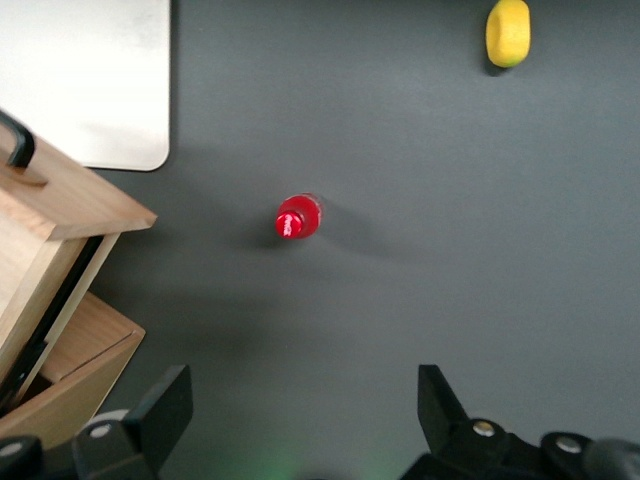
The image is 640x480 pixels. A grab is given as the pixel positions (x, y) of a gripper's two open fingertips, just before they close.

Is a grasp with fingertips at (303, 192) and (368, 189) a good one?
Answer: No

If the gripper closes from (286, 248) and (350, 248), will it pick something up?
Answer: No

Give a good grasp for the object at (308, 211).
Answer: [[262, 220], [325, 216]]

